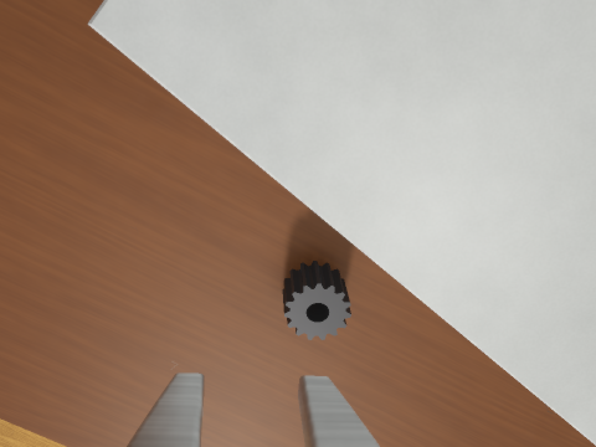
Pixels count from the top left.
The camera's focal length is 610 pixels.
left-right and up-down from the gripper's centerline to point [175, 135] (centimetres) ... left 2.4, then up 1.5
the gear offset left or right of the jaws (centimetres) ... right 2.5
sideways offset of point [461, 428] from fingertips (centimetres) ... right 9.8
